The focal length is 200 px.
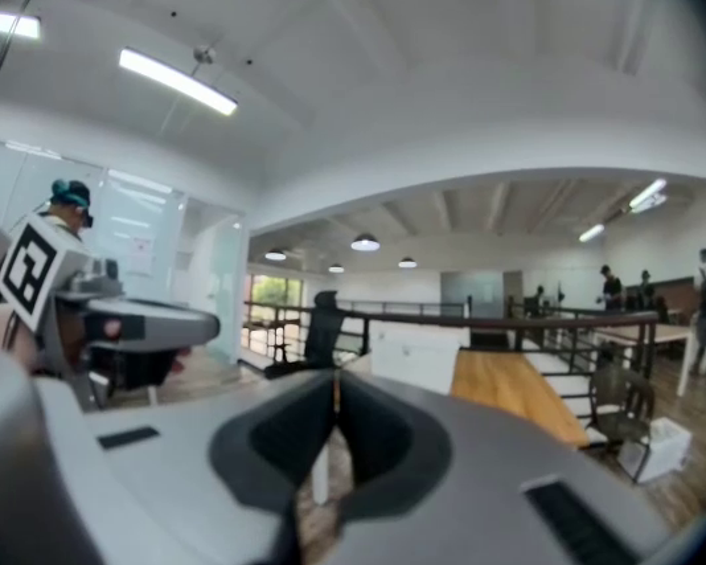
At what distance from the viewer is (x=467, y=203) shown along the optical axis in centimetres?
467.3

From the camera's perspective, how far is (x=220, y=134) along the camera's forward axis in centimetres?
227.0

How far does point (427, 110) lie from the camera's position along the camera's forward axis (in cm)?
161.2

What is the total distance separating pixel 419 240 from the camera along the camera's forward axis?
695.8 cm

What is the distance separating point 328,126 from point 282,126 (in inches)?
33.59

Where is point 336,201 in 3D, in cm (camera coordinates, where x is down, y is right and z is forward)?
(-88.6, -17.3, 206.6)

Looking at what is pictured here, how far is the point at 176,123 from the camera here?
5.531ft

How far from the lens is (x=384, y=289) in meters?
7.533

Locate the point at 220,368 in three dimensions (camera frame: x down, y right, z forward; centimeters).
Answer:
(126.6, -189.1, 238.1)

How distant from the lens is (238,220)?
279.8cm

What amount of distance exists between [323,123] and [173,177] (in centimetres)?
219.0

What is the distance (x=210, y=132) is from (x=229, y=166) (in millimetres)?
632

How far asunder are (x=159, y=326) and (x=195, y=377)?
2877 millimetres

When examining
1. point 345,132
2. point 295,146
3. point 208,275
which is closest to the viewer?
point 345,132

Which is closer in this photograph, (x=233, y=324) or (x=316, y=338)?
(x=316, y=338)

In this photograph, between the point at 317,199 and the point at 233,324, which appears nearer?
the point at 317,199

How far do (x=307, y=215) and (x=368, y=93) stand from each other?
179.2 centimetres

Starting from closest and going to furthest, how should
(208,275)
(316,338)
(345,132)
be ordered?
(316,338) < (345,132) < (208,275)

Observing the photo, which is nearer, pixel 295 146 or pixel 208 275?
pixel 295 146

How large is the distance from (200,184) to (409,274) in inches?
260.75

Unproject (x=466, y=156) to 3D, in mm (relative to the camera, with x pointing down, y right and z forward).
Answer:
(-1063, 991, 1417)

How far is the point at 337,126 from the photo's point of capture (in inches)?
86.13

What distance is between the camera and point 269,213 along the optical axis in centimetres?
271.8
